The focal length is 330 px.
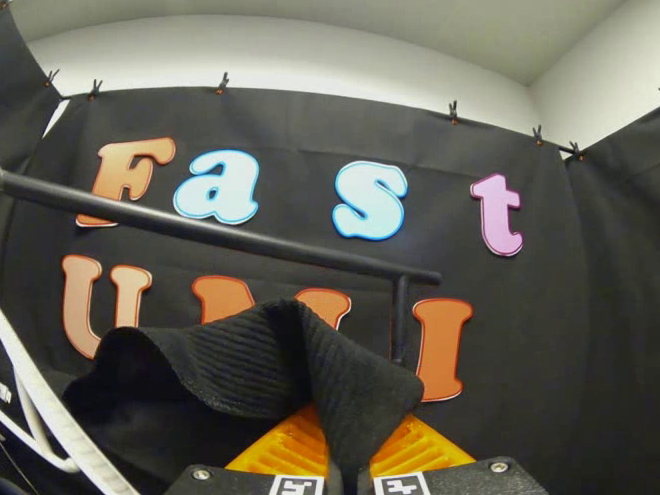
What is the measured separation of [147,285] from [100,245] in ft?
0.697

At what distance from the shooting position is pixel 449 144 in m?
0.935

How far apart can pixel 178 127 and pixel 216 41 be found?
2.823 feet

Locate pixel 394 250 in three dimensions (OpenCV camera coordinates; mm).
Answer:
(160, 9, 783)

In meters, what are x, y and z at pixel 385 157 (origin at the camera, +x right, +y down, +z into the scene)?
(0.164, -0.303, 0.904)

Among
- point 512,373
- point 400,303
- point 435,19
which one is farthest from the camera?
point 435,19

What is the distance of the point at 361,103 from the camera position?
3.263 ft

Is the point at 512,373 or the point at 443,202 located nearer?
the point at 512,373

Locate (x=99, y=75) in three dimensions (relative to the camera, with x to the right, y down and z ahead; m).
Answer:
(-1.135, -0.925, 1.013)

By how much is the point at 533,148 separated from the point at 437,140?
16.41 inches

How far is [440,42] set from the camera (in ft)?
5.225

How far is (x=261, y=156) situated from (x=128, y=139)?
1.620 ft

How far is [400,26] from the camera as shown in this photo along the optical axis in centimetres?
151.6

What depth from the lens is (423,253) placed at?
77.7cm

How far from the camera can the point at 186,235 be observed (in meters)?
0.222

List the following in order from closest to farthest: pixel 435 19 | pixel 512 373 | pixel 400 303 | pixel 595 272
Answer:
pixel 400 303 < pixel 512 373 < pixel 595 272 < pixel 435 19

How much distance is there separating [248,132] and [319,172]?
29.1cm

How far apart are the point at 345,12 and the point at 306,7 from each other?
0.806 ft

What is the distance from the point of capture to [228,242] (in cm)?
23.8

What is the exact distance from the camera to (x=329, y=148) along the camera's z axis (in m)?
0.909

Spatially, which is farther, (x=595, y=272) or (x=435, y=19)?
(x=435, y=19)

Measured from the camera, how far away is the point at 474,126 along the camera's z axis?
0.982m

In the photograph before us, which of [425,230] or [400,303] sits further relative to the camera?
[425,230]
